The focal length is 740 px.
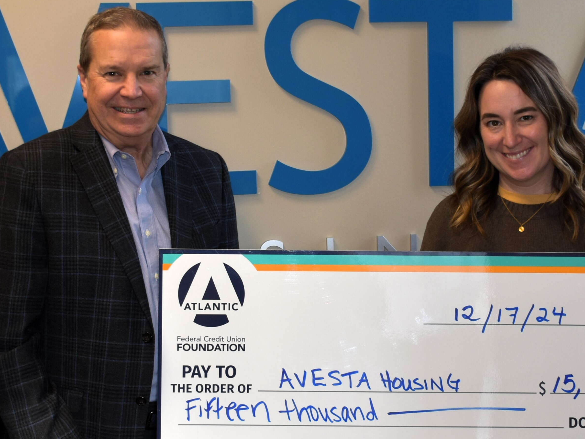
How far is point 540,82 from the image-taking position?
187 centimetres

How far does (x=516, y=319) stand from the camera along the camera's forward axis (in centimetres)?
182

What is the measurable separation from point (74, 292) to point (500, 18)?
1.79m

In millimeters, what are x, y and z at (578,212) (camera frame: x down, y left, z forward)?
(-19, -762, 1889)

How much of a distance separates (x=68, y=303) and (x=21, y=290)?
113 mm

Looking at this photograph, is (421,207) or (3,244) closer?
(3,244)

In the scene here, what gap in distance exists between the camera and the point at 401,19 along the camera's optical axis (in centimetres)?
271

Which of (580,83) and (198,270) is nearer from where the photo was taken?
(198,270)

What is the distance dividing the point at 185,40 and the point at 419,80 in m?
0.89

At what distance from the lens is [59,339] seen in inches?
75.2

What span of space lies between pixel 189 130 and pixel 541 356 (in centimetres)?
159

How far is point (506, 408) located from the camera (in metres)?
1.83

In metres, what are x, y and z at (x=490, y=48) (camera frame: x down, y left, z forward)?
(-0.65, -0.75, 2.71)

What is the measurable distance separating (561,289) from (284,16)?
58.8 inches

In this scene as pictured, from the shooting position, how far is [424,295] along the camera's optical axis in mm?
1862

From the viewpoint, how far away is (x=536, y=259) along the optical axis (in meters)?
1.79

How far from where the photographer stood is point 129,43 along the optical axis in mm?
1875

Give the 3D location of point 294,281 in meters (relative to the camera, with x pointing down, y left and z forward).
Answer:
(0.16, -0.01, 1.90)

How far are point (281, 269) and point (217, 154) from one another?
0.46 meters

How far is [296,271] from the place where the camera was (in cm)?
190

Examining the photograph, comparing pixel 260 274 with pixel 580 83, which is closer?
pixel 260 274
